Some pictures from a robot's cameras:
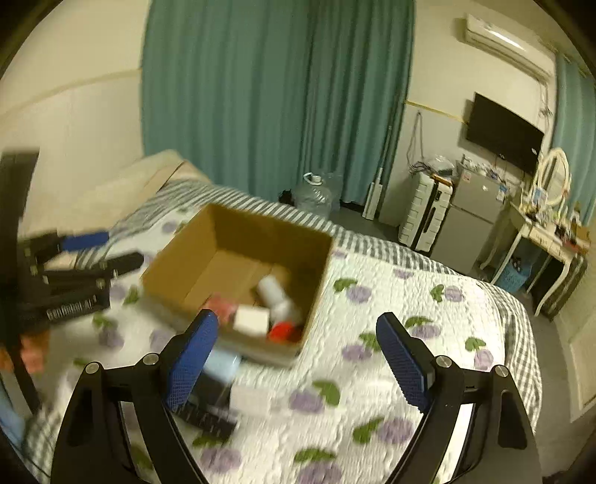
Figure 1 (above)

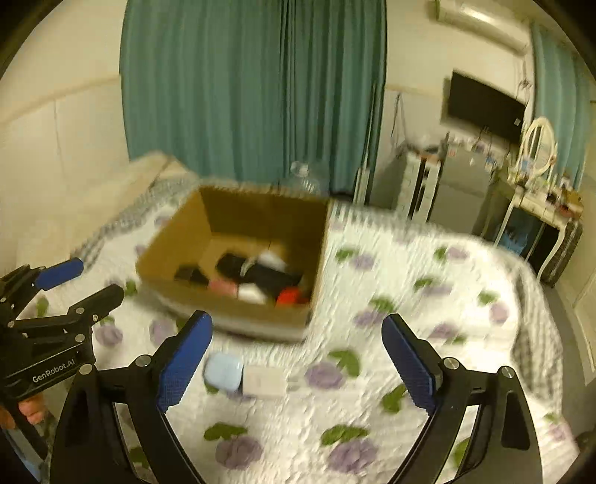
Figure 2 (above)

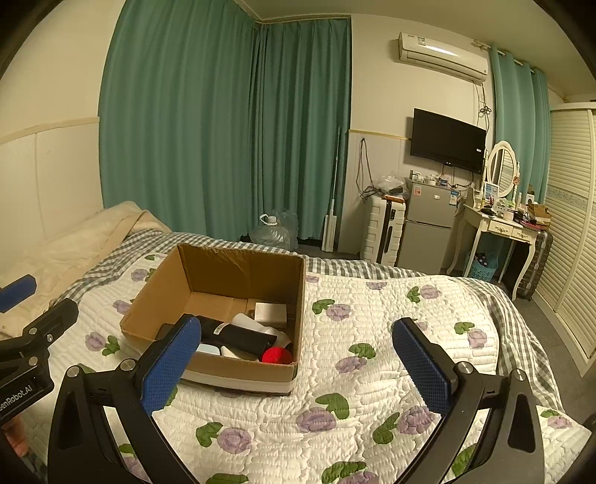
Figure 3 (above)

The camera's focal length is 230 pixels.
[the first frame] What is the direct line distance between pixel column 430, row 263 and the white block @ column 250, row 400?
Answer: 45.5 centimetres.
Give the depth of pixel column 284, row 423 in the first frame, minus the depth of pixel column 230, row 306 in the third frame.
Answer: -16.4 centimetres.
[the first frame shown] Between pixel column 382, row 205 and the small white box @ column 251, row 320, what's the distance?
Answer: 204.0 centimetres.
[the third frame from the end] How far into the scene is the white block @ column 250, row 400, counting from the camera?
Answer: 24.9 centimetres.
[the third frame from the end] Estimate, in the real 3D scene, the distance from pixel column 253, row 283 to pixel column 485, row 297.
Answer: 46.3 centimetres.
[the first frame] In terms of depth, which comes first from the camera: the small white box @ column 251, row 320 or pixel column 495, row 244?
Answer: The small white box @ column 251, row 320.
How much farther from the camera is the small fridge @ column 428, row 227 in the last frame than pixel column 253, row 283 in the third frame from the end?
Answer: 116.4 centimetres.
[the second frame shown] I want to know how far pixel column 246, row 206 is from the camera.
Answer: 36.9 centimetres.
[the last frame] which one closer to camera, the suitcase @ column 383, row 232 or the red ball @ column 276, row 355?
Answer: The red ball.
